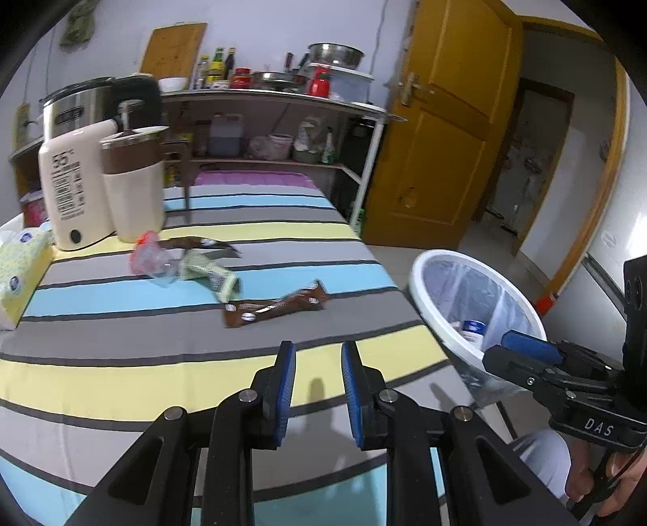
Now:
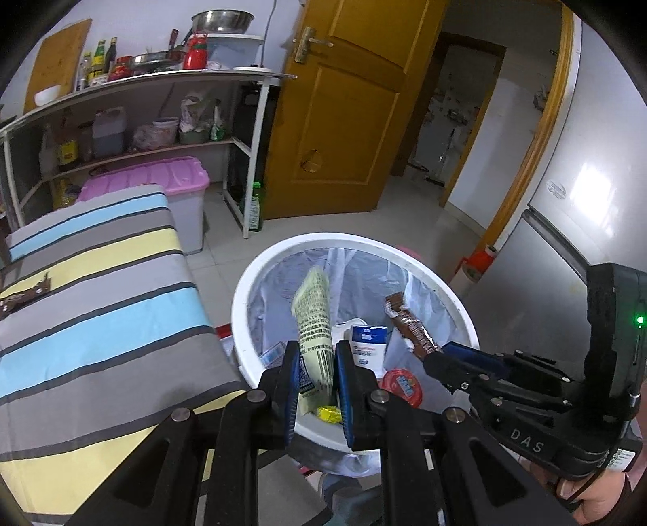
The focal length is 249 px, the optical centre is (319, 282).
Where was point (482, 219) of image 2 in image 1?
[547, 270]
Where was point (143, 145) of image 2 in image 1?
[258, 153]
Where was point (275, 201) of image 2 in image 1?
[373, 229]
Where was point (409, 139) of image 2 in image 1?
[488, 185]
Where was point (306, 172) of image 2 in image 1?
[402, 207]
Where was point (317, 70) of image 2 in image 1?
[419, 114]
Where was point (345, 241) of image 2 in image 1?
[464, 259]
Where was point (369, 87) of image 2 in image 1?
[461, 134]
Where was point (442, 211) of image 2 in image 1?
[514, 259]
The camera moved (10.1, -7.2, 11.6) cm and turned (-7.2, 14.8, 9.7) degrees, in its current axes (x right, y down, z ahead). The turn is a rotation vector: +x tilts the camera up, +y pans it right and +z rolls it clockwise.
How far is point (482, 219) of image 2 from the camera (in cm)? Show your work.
Match in image 1: (547, 270)
Lens distortion: too large to triangulate
Depth ≈ 194.3 cm
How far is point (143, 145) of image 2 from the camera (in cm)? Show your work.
Match in image 1: (258, 153)
Lens distortion: too large to triangulate
Depth ≈ 72.8 cm
